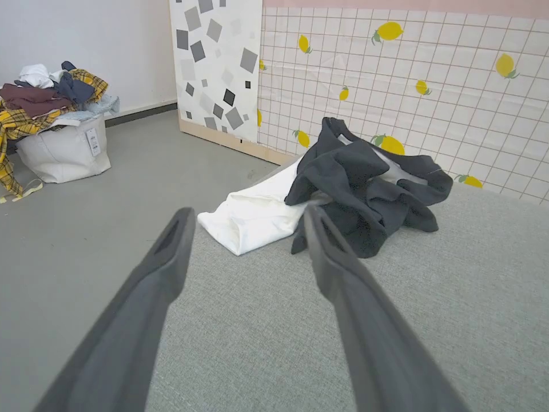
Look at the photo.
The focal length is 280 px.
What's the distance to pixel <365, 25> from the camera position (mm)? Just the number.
888

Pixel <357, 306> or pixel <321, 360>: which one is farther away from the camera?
pixel <321, 360>

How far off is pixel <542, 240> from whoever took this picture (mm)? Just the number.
367

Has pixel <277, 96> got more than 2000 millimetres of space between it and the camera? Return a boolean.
false

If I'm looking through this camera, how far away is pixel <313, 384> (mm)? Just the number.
216

